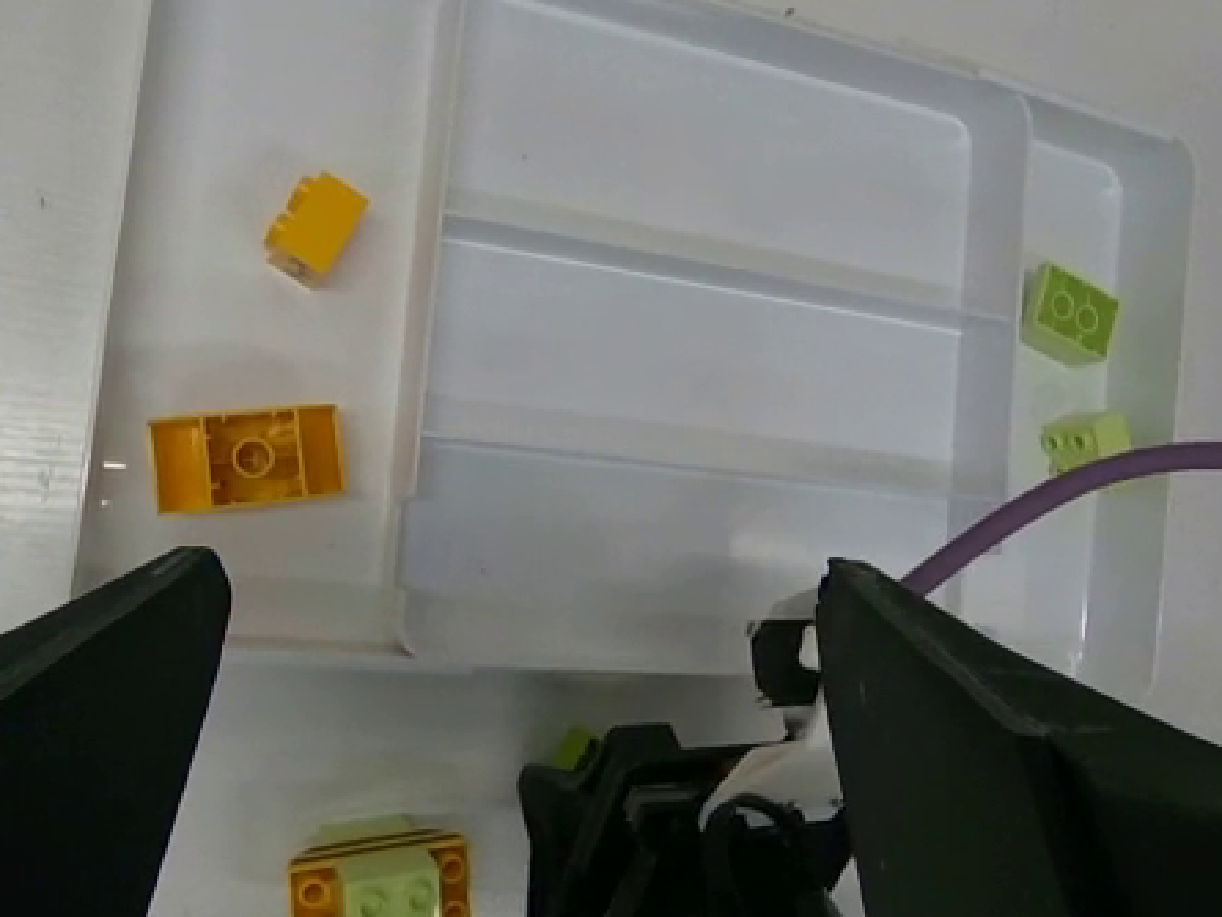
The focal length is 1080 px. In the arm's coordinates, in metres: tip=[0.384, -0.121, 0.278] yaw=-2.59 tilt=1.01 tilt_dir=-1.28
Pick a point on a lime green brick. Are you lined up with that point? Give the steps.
Lime green brick: at (1075, 440)
Going straight down, the gripper lands at: (267, 550)
Gap right in the image ≈ 0.366 m
Gap up in the image ≈ 0.052 m
Image right, in the arm's axes = (cos(yaw), sin(yaw)) = (cos(-2.59), sin(-2.59)) = (-0.852, -0.524)
Image up, in the arm's axes = (-sin(yaw), cos(yaw)) = (0.524, -0.852)
Move = gap right × image right + gap up × image up = 0.366 × (-0.852, -0.524) + 0.052 × (0.524, -0.852) = (-0.285, -0.236) m
Goal = tip + move = (0.384, -0.121) + (-0.285, -0.236) = (0.099, -0.357) m
Length of the move = √((-0.285)² + (-0.236)²) = 0.370 m
Lined up (within 0.02 m)? 0.370 ≥ 0.02, so no
